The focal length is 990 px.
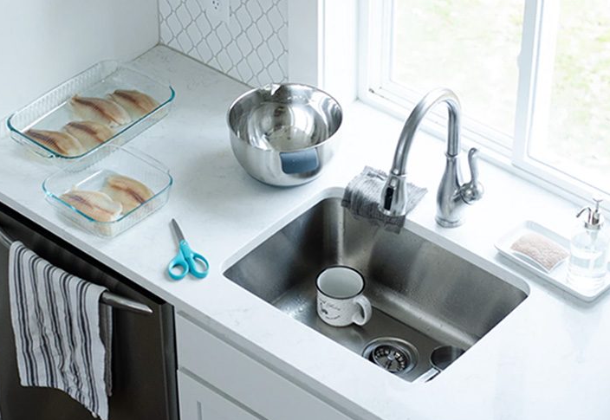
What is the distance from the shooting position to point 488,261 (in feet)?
6.81

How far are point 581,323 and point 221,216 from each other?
804mm

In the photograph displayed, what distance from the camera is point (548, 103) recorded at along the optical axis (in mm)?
2281

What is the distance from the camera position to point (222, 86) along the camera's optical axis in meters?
2.61

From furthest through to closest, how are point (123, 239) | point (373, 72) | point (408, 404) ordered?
point (373, 72) > point (123, 239) > point (408, 404)

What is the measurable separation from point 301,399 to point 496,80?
1.25 meters

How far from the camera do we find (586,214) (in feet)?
7.05

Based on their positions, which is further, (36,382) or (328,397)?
(36,382)

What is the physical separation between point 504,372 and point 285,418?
0.45 meters

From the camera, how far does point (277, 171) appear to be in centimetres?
219

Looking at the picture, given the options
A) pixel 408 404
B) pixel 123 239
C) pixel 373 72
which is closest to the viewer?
pixel 408 404

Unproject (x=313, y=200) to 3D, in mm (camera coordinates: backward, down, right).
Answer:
(-2272, -22, 19)

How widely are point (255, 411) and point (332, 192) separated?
540mm

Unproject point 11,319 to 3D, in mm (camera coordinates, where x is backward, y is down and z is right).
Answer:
(-2429, 268, -712)

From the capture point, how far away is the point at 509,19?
2701 millimetres

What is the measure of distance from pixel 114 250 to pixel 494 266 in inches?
31.5

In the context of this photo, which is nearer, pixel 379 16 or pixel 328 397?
pixel 328 397

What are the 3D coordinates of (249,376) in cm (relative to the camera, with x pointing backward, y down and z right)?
(-200, 33, -11)

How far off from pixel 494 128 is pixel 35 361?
1.24 metres

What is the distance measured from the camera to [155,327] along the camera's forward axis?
211 cm

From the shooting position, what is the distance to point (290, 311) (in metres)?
2.31

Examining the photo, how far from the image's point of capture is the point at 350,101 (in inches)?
101

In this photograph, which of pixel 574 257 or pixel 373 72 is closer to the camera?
pixel 574 257
